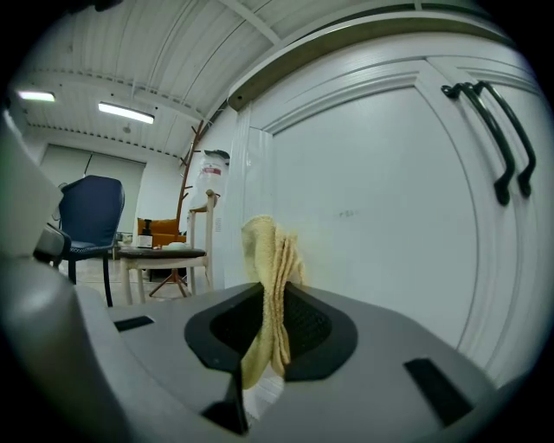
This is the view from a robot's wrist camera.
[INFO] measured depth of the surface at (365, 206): 10cm
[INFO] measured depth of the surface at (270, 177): 16cm
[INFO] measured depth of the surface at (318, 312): 6cm
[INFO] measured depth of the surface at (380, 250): 9cm
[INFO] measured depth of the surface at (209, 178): 111cm
